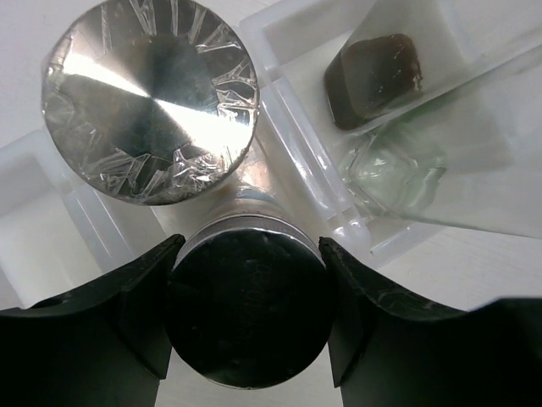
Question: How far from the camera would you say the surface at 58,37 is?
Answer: The camera is 24.7 cm from the surface at 58,37.

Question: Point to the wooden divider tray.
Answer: I can't answer that: there isn't a wooden divider tray in the photo.

